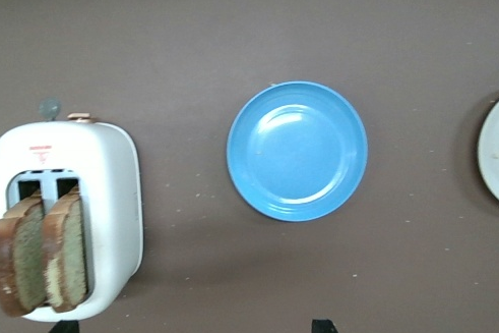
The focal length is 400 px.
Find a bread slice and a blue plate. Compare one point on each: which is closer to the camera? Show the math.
Bread slice: pixel (16, 256), depth ≈ 36.1 cm
Blue plate: pixel (296, 140), depth ≈ 57.3 cm
Compare the depths: 36.1 < 57.3
Closer to the camera: bread slice
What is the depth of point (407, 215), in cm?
59.5
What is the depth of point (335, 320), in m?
0.608
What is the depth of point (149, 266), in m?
0.594
